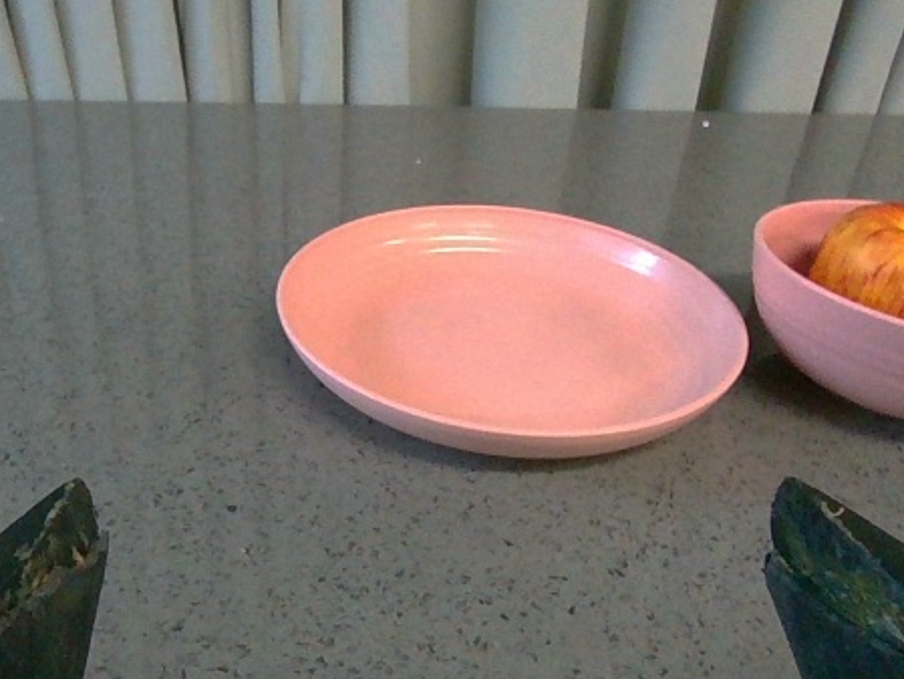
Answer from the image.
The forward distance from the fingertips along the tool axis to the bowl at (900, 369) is fifteen centimetres.
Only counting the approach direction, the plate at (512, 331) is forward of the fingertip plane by twenty-three centimetres.
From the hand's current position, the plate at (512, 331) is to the right.
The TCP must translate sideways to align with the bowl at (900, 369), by eighteen centimetres right.
